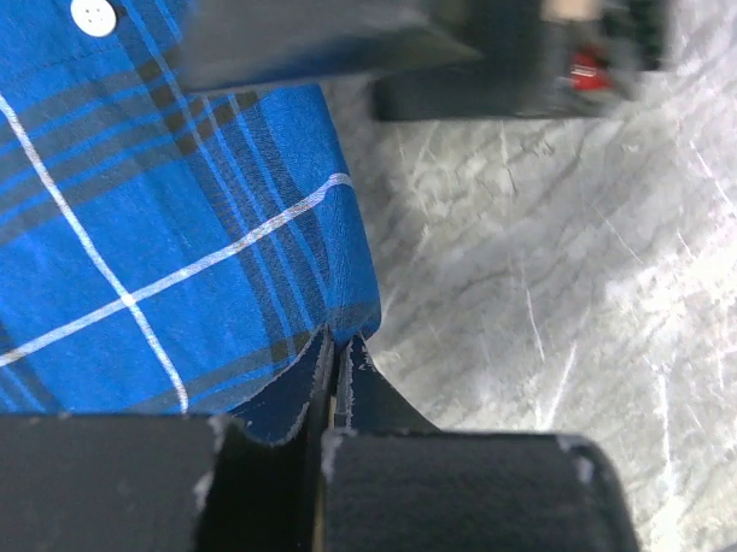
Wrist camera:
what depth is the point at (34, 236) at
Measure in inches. 7.0
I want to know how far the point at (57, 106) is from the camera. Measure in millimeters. 171
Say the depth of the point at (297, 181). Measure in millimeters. 175
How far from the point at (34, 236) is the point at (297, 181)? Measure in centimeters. 10.4
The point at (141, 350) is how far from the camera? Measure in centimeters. 18.9
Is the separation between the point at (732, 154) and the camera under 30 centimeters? yes
